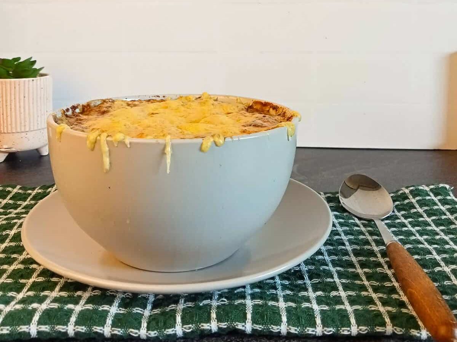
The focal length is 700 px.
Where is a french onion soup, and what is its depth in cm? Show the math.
Location: (173, 121)
Opposite edges: (55, 121), (299, 116)
Size in the image = sqrt((299 - 55)**2 + (121 - 116)**2) = 244 px
True size ~ 14.8 cm
Distance = focal length * true size / size in the image = 700 * 14.8 / 244 = 42.5 cm
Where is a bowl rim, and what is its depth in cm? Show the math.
Location: (179, 141)
Opposite edges: (46, 121), (298, 119)
Size in the image = sqrt((298 - 46)**2 + (121 - 119)**2) = 252 px
True size ~ 13.6 cm
Distance = focal length * true size / size in the image = 700 * 13.6 / 252 = 37.8 cm
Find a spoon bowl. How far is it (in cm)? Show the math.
Location: (365, 197)
Opposite edges: (341, 184), (391, 211)
Size in the image = sqrt((391 - 341)**2 + (211 - 184)**2) = 57 px
True size ~ 4.1 cm
Distance = focal length * true size / size in the image = 700 * 4.1 / 57 = 50.4 cm
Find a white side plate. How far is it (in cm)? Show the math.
Location: (234, 271)
Opposite edges: (30, 255), (325, 239)
Size in the image = sqrt((325 - 30)**2 + (255 - 239)**2) = 295 px
True size ~ 17.3 cm
Distance = focal length * true size / size in the image = 700 * 17.3 / 295 = 41.1 cm
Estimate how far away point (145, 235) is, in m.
0.378
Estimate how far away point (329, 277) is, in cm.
40.0
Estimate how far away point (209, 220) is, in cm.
37.7
